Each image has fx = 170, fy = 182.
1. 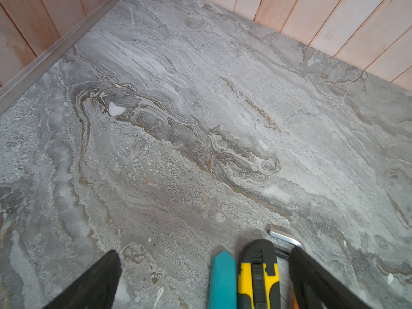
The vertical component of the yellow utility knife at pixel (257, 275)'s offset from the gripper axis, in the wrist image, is 80 mm down.
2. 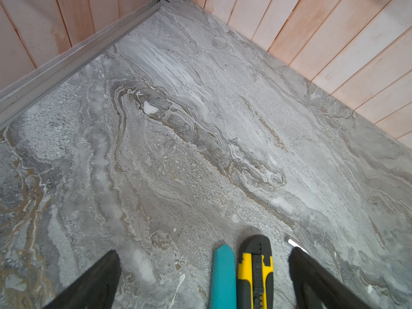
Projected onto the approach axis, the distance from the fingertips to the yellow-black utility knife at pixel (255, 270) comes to 55 mm.
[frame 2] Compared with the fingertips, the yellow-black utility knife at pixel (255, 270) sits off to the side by 57 mm right.
